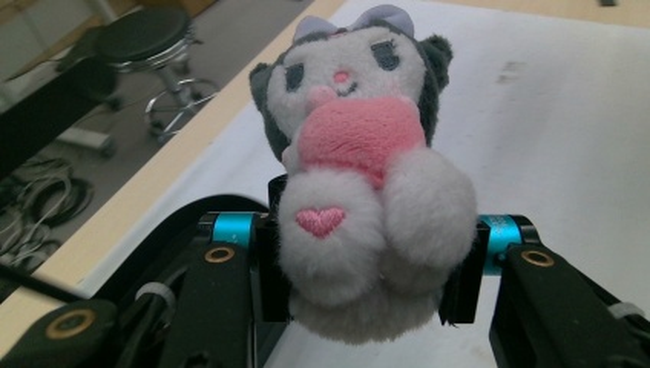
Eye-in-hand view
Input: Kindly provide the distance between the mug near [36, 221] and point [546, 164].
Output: No mug in view.
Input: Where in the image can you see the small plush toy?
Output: [361, 177]
